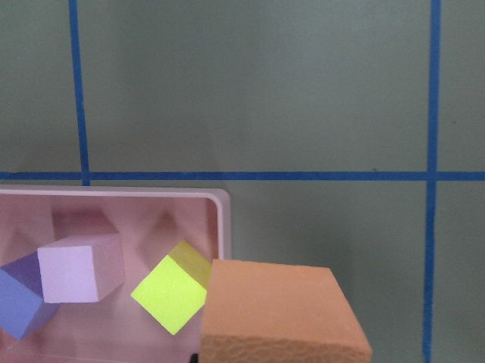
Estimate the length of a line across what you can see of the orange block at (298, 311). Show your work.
Real span: about 5.8 cm
Edge pixels: (204, 311), (352, 311)
Span in the image = 352 - 204 = 148 px
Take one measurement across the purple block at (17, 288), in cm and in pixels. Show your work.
Real span: about 8.9 cm
Edge pixels: (7, 265), (36, 330)
Span in the image = sqrt((36 - 7)^2 + (330 - 265)^2) = 71 px
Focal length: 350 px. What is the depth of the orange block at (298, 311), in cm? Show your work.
Depth = focal length * real span / span in the image = 350 * 5.8 / 148 = 13.7 cm
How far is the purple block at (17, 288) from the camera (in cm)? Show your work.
Depth = focal length * real span / span in the image = 350 * 8.9 / 71 = 43.9 cm
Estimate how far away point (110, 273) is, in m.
0.421
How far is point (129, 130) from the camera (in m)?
0.433
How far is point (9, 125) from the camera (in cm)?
45.6
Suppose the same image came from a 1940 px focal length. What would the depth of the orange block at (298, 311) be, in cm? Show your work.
Depth = focal length * real span / span in the image = 1940 * 5.8 / 148 = 76.0 cm
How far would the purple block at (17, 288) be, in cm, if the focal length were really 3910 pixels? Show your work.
Depth = focal length * real span / span in the image = 3910 * 8.9 / 71 = 490.1 cm
